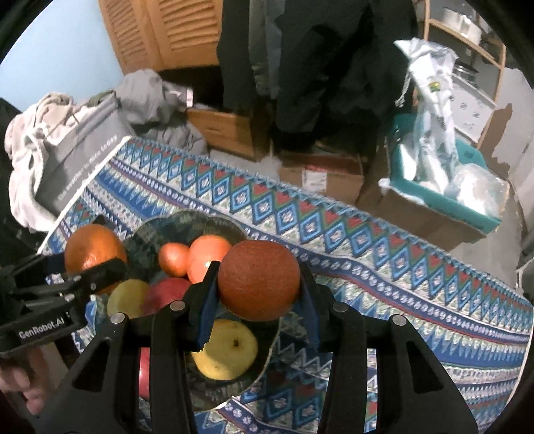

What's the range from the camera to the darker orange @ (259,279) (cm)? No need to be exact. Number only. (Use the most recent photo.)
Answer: 9
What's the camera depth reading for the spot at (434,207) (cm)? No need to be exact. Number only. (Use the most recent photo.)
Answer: 31
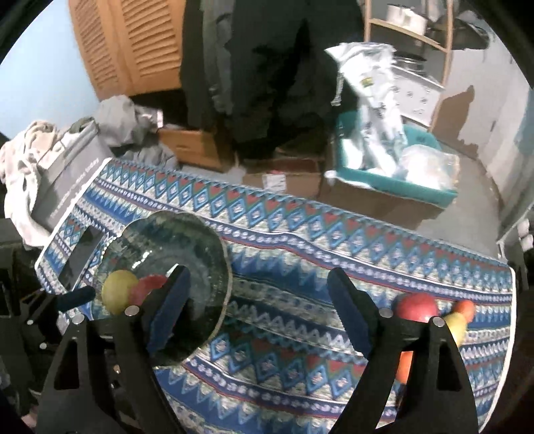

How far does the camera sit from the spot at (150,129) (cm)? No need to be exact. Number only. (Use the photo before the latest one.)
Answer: 67
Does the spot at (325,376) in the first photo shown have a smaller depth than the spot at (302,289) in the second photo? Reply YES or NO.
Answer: YES.
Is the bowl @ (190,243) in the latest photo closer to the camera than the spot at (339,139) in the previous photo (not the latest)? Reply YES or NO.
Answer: YES.
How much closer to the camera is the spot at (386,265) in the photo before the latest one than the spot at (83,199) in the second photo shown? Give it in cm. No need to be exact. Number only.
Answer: 18
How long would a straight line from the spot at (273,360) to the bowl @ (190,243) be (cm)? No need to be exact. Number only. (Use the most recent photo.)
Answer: 20
